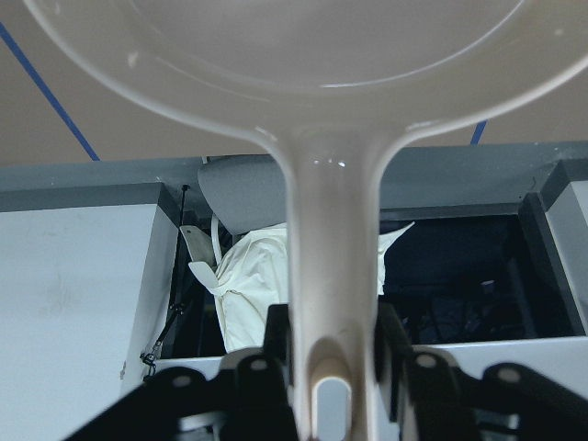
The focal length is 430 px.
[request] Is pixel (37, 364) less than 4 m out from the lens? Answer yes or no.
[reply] yes
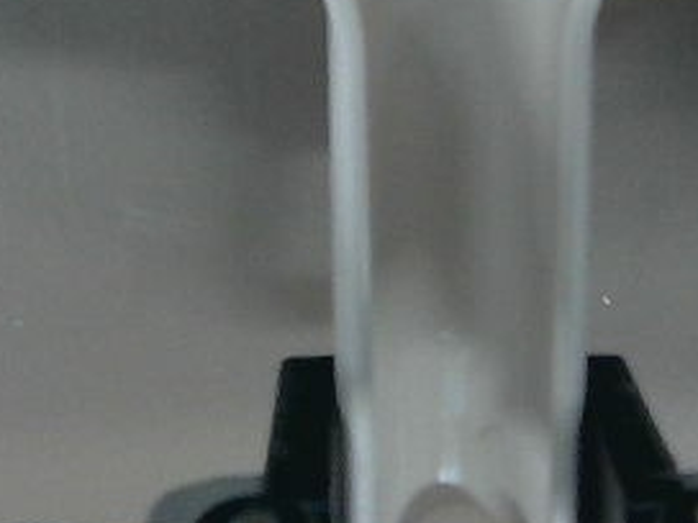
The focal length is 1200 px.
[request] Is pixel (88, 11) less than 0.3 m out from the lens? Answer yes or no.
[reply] yes
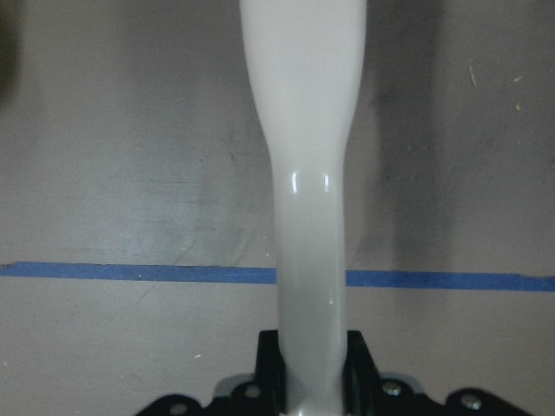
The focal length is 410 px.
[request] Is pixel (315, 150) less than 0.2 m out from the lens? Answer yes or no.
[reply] yes
